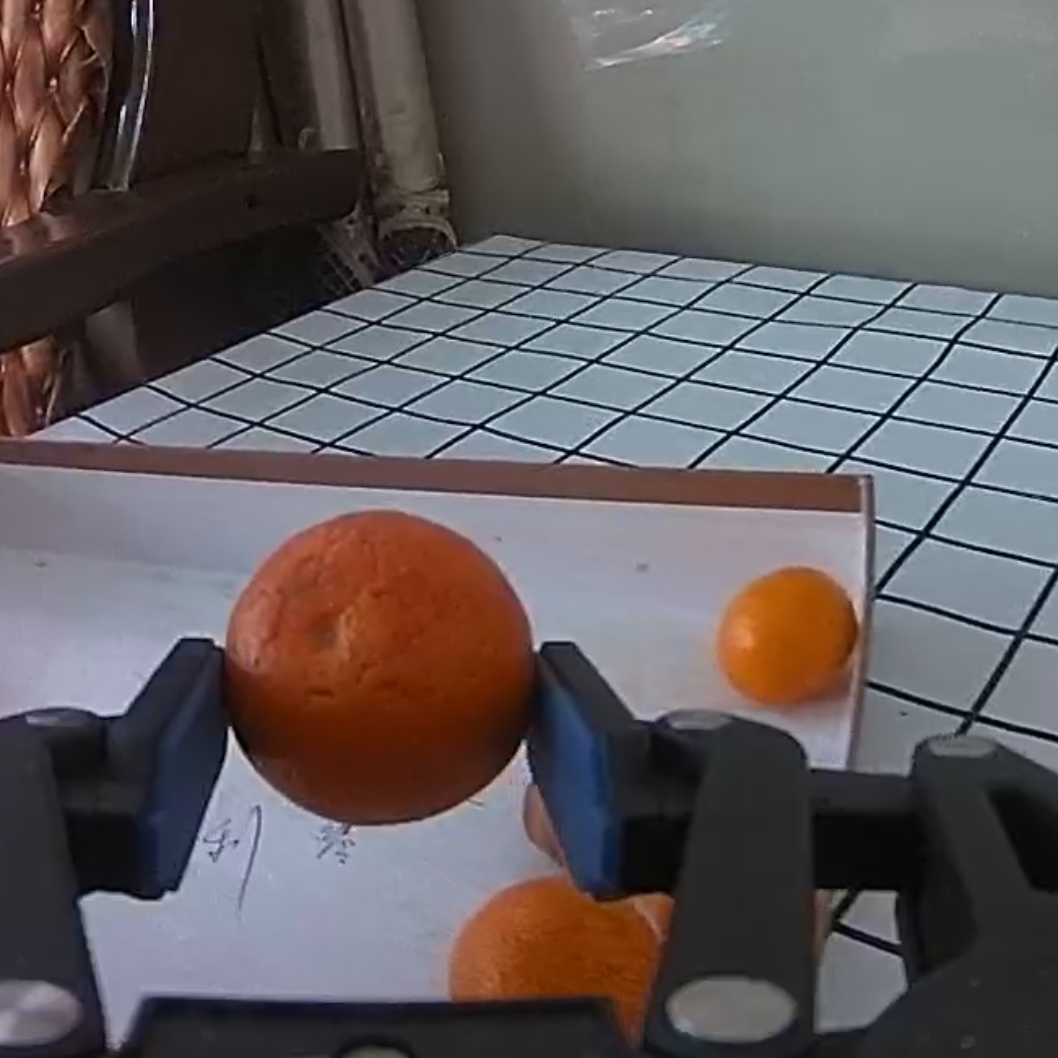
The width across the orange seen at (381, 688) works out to 1.4 in.
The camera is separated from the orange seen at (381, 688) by 5.1 in.
